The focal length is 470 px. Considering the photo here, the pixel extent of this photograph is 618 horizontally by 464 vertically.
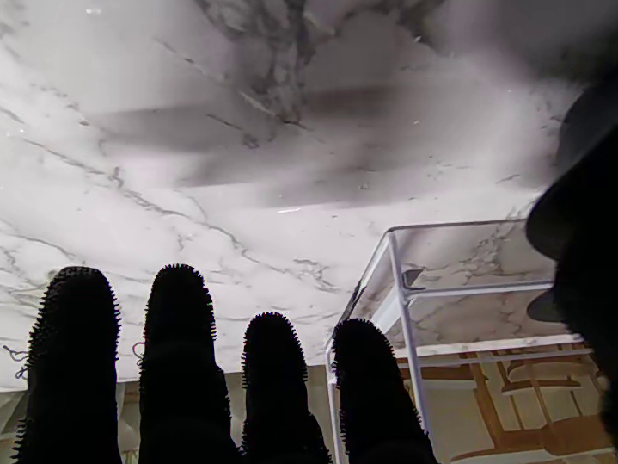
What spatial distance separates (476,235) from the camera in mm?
243

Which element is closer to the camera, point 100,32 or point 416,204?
point 100,32

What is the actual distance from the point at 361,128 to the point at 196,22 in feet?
0.210

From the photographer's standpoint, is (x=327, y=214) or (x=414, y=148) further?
(x=327, y=214)

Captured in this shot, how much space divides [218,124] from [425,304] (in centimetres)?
25.2

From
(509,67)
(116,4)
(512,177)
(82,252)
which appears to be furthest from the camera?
(82,252)

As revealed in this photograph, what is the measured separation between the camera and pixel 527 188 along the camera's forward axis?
20.2 centimetres

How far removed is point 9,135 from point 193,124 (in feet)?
0.183

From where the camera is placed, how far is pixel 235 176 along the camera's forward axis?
172mm

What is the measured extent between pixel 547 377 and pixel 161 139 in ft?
2.806

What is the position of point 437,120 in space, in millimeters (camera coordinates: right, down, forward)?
(42, -37, 154)

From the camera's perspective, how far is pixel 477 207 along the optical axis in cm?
21.5

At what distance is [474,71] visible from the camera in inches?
5.35

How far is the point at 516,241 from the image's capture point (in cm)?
25.6

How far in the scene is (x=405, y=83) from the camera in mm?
138

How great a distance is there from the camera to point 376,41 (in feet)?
0.402

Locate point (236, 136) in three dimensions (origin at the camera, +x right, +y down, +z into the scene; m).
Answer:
(-0.023, -0.031, 0.151)

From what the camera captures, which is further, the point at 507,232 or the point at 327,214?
the point at 507,232

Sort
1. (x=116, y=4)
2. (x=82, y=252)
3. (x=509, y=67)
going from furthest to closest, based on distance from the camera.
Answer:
(x=82, y=252) → (x=509, y=67) → (x=116, y=4)

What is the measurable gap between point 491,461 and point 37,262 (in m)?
0.728

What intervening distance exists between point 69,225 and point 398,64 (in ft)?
0.480

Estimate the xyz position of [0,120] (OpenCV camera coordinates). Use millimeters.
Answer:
(-90, -33, 134)

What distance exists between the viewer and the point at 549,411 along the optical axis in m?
0.780
